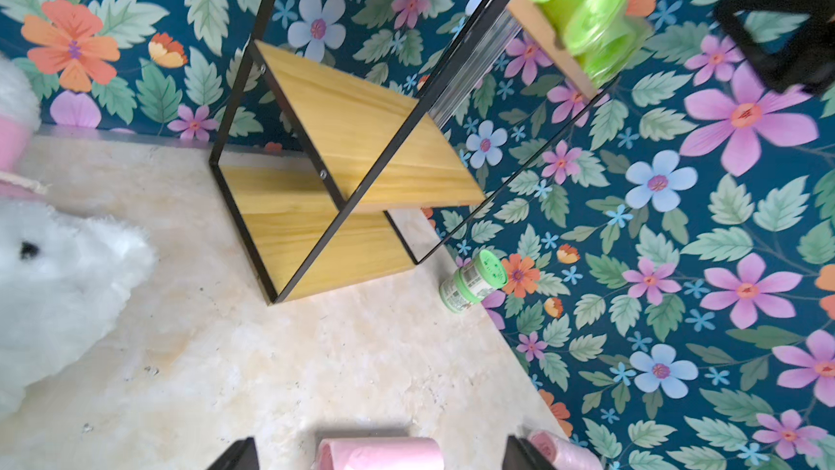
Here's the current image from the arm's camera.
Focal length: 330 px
**Question:** From the camera's view, can you rule out the pink roll near column 368, row 469 being to the right of the lime green roll near column 585, row 6?
**Answer:** Yes.

**Question:** For a viewer looking at a mirror reflection of this photo, which item sits on the left-hand side, the lime green roll near column 585, row 6 or the pink roll near column 368, row 469?
**Answer:** The lime green roll.

**Question:** Does a band rising from the image's bottom edge touch the pink roll near column 368, row 469 before it touches the lime green roll near column 585, row 6?
**Answer:** Yes.

